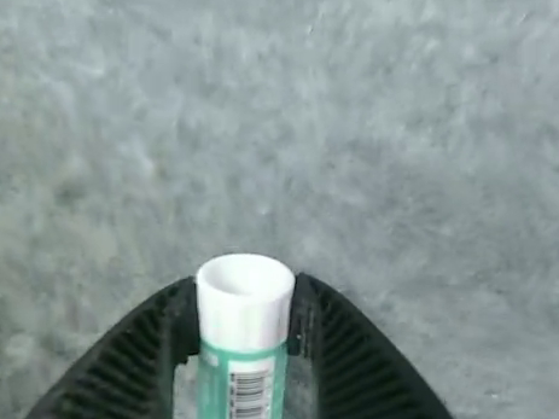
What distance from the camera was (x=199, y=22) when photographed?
12.8 centimetres

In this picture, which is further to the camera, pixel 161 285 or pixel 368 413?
pixel 161 285

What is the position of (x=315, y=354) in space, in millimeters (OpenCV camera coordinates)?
(7, 29, 109)

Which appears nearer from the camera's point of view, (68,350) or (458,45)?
(458,45)

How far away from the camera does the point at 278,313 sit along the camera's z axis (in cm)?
12.4

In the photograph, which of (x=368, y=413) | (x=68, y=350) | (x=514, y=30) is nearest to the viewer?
(x=368, y=413)

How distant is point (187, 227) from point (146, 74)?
3.9cm

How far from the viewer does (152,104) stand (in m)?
0.13

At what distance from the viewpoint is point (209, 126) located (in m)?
0.13

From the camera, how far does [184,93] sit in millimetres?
132

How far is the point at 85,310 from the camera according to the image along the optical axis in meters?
0.15

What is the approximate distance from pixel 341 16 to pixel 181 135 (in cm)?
4.7

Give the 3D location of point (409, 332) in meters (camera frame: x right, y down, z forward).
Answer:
(0.035, 0.033, 0.146)

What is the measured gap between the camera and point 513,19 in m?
0.13

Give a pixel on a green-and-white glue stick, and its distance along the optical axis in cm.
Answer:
(240, 394), 12.2 cm

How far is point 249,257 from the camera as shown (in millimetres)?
134

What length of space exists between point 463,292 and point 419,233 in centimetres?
2.0
